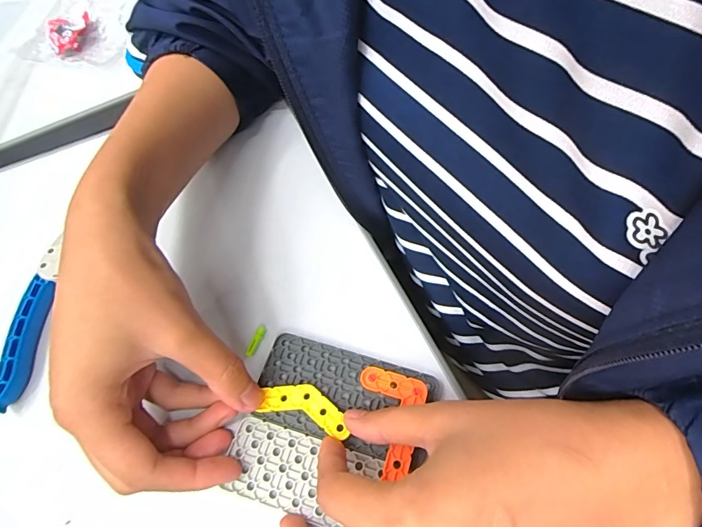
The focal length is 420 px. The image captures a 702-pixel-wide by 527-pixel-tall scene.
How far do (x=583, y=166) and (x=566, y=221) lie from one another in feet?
0.06

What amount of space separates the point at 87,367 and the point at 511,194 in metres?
0.19

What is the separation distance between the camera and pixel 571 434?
6.00 inches

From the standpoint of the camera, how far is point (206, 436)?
9.13 inches

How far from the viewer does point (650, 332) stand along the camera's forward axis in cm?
10.3

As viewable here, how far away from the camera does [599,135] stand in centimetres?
10.8

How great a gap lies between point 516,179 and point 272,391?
174 mm

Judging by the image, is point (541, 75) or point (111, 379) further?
point (111, 379)

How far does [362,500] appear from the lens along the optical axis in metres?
0.16

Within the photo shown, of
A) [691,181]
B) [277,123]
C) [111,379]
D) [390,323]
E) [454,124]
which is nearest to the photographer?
[691,181]

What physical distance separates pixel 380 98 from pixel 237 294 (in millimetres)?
161

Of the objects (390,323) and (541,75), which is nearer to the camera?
(541,75)

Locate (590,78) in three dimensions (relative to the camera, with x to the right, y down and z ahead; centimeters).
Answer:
(6.1, -4.7, 10.4)

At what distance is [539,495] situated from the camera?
0.14 metres

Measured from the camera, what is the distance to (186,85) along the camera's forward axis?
282 millimetres

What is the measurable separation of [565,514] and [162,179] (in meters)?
0.25

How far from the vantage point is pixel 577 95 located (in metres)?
0.11

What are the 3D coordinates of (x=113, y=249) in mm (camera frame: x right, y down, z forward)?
(-109, -7, 205)

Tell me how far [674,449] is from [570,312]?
0.213ft

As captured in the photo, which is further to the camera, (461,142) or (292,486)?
(292,486)

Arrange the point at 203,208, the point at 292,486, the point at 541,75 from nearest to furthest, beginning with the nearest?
the point at 541,75, the point at 292,486, the point at 203,208

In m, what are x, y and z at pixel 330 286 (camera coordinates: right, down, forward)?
(-0.013, 0.015, 0.282)

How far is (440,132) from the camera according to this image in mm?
157
